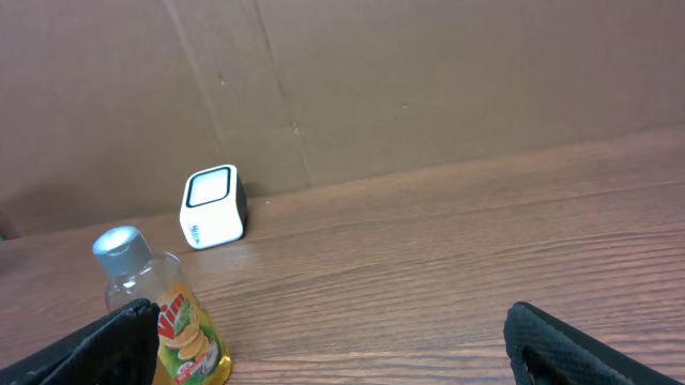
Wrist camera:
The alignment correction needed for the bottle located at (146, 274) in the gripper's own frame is 14.5 centimetres to the left and 9.2 centimetres down.
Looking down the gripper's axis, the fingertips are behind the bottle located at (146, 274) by 13.5 centimetres.
